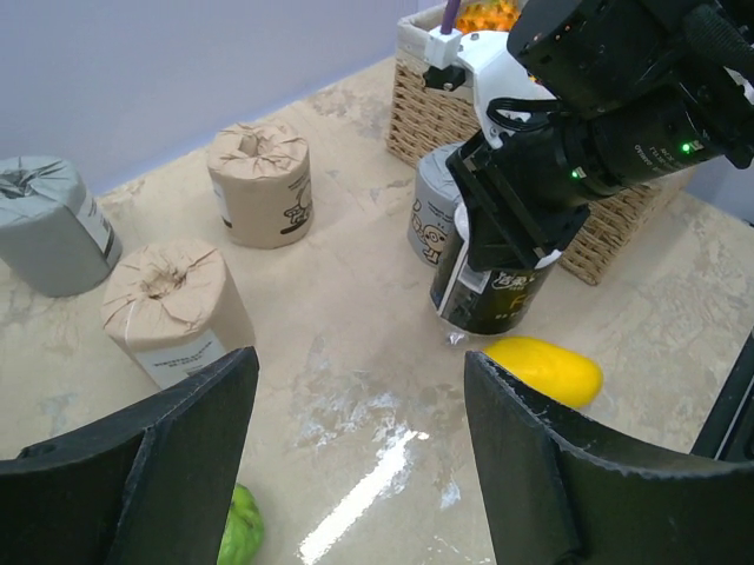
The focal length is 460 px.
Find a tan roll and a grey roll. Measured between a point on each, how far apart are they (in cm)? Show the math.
Tan roll: pixel (257, 164), depth ≈ 46.9 cm
Grey roll: pixel (59, 241), depth ≈ 44.3 cm
Gap in the image plane ≈ 20.4 cm
Depth gap = 46.9 - 44.3 = 2.6 cm
Total distance = √(gap in the image plane² + depth gap²) = √(20.4² + 2.6²) = 20.6 cm
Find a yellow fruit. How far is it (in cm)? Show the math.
Pixel: (556, 371)
Edge pixels: (497, 342), (597, 392)
Span in the image = √((597 - 497)² + (392 - 342)²) = 112 px
Physical span ≈ 10.0 cm
Depth = focal length · physical span / span in the image = 460 · 10.0 / 112 = 41.1 cm
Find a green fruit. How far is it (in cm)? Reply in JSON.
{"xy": [244, 526], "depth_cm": 31.7}
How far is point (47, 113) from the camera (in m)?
0.52
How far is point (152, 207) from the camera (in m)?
0.58
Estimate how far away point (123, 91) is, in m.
0.56
